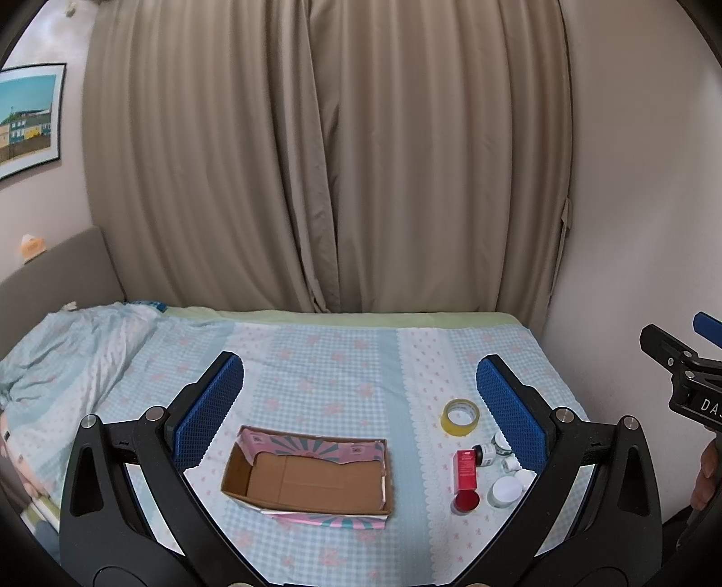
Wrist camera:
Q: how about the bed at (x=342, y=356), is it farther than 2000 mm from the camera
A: nope
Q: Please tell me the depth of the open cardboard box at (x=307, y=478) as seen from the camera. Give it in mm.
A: The depth is 500 mm.
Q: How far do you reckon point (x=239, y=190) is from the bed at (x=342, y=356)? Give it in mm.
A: About 674 mm, straight-line.
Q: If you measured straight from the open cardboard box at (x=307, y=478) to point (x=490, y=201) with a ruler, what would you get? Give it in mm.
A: Close to 998 mm.
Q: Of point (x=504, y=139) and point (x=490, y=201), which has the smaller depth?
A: Pretty sure it's point (x=504, y=139).
